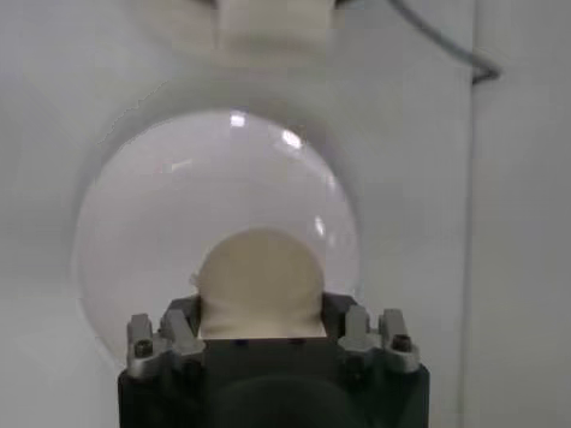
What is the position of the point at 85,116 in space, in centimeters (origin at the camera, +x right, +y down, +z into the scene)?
(-21.7, -10.6, 41.2)

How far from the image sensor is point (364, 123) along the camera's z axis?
0.502 meters

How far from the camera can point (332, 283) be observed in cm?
47.2

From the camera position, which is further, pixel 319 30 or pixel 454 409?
pixel 454 409

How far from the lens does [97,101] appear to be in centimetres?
41.6

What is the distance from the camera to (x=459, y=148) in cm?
53.7

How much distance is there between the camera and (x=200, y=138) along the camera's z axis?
42.8 cm

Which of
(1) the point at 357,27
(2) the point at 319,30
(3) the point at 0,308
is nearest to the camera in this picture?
(2) the point at 319,30

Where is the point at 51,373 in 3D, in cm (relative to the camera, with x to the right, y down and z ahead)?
(-25.0, 17.0, 39.7)

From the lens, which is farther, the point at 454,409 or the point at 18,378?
the point at 454,409

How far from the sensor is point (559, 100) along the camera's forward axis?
0.564 meters

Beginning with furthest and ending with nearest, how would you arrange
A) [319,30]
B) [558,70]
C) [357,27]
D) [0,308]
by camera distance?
1. [558,70]
2. [357,27]
3. [0,308]
4. [319,30]

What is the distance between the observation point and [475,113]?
1.761 ft

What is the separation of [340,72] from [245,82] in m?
0.120

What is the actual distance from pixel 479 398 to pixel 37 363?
533mm

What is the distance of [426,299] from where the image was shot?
520 millimetres

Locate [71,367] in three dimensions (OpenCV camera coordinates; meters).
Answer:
(-0.230, 0.165, 0.403)

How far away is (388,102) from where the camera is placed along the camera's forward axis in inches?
20.11

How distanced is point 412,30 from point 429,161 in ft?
0.554

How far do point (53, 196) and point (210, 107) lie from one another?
19.8cm

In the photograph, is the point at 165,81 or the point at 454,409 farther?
the point at 454,409

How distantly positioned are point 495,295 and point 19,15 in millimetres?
639

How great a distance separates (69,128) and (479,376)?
22.85 inches
